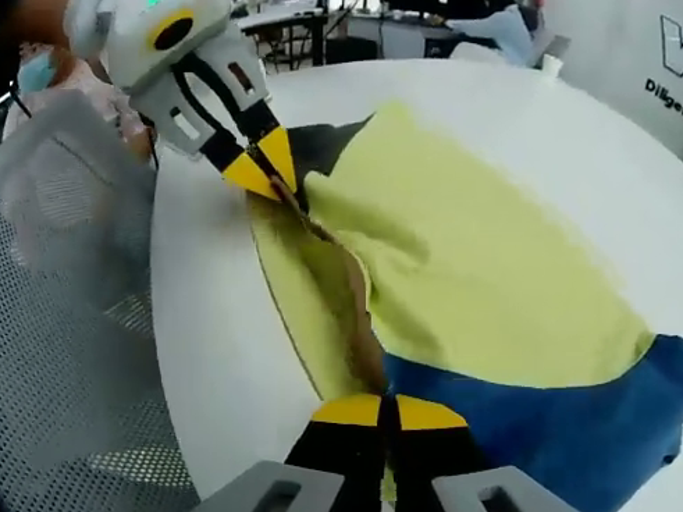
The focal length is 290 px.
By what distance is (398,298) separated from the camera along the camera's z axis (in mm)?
159

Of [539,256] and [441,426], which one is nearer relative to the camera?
[441,426]

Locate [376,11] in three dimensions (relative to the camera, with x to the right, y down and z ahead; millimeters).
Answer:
(217, -2216, 1974)

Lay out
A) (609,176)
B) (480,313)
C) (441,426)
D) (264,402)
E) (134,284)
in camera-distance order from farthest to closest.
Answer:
(609,176), (134,284), (480,313), (264,402), (441,426)

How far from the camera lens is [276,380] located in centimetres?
13.9

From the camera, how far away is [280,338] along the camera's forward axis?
0.154 metres

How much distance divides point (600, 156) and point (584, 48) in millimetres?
2336

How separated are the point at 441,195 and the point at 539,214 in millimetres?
88

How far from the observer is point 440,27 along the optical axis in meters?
1.592

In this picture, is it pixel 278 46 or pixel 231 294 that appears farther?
pixel 278 46

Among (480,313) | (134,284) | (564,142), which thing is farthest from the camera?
(564,142)

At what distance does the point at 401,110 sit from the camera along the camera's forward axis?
0.317 meters

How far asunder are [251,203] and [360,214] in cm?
9.3

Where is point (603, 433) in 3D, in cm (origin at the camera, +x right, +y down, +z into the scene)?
(12.9, 9.3, 8.3)

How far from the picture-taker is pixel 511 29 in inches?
50.50

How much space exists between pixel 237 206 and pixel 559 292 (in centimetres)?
25.2

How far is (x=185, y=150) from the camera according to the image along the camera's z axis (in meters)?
0.160

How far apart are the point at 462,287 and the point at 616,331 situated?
0.405 feet

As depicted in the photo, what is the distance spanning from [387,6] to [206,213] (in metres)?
2.919

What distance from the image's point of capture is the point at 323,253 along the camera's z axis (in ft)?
0.607

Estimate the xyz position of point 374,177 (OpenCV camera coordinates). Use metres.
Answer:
(0.027, -0.065, 0.237)

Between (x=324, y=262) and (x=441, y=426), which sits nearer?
(x=441, y=426)

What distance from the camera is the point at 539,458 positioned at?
8.8cm
